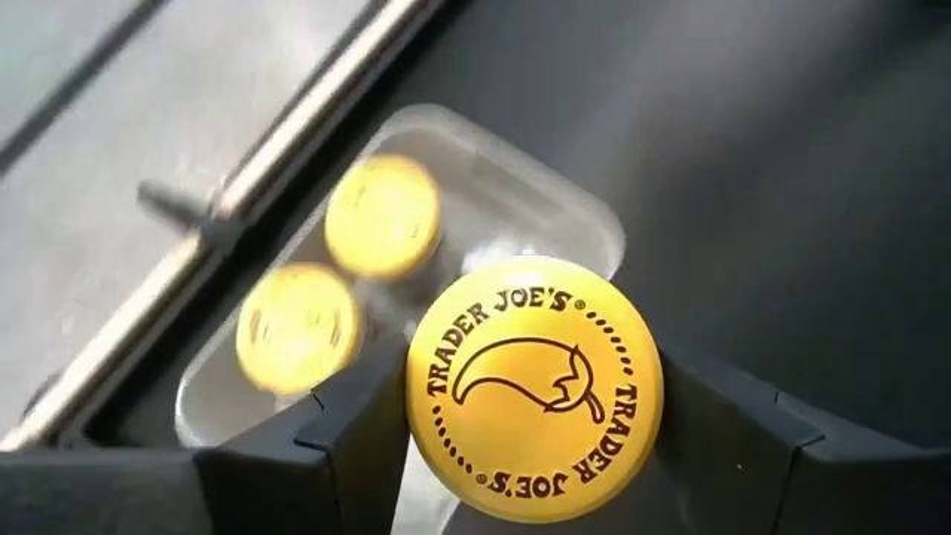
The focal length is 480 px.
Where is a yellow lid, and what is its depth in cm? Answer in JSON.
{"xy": [537, 384], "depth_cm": 8.5}
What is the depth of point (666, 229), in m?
0.32
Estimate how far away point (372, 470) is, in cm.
7.3
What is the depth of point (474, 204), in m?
0.30
